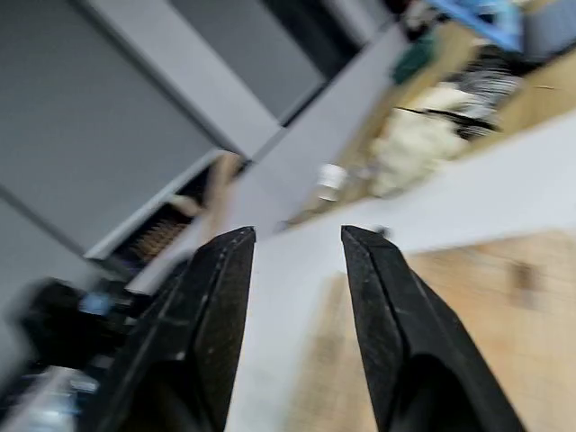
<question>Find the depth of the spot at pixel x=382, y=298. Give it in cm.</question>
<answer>6 centimetres</answer>
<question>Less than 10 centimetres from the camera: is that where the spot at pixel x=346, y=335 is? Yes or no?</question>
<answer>no</answer>
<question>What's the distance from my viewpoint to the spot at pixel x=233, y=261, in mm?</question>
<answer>73 millimetres</answer>
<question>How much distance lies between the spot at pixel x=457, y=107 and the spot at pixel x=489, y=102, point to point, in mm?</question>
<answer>49 millimetres</answer>
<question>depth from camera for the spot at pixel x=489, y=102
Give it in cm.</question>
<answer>45 centimetres</answer>
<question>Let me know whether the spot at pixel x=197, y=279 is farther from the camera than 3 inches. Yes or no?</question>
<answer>no</answer>
